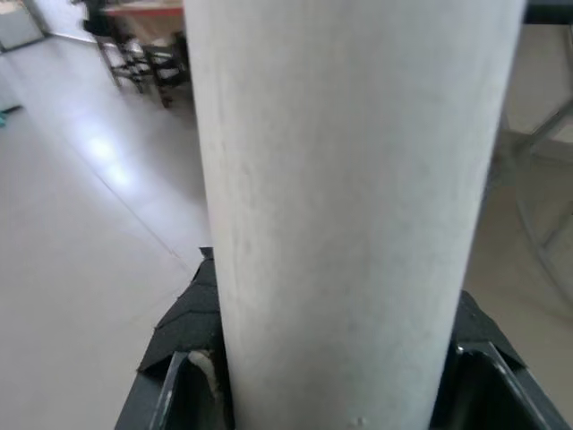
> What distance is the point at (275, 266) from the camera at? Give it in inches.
2.1
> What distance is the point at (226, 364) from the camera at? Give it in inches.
2.5
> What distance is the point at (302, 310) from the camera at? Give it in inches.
2.1
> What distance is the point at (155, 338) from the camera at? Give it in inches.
2.5
